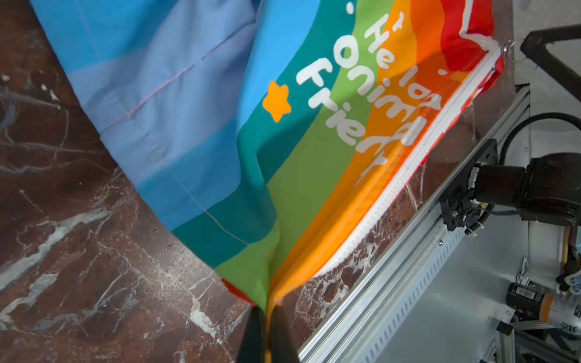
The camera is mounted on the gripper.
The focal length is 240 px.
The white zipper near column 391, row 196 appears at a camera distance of 15.9cm.
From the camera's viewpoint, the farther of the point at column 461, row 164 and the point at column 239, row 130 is the point at column 461, row 164.
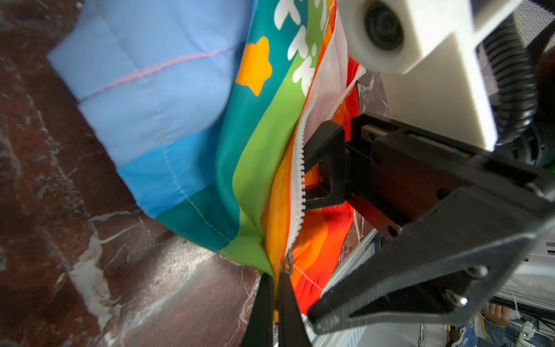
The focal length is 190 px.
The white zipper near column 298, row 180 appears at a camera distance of 10.7cm.
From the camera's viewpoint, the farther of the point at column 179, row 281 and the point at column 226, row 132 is the point at column 179, row 281.
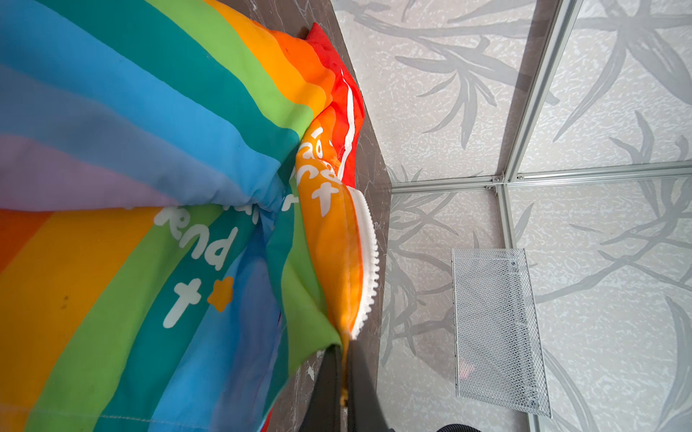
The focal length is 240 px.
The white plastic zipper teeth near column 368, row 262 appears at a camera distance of 10.9cm.
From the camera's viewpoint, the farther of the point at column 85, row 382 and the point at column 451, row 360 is the point at column 451, row 360.
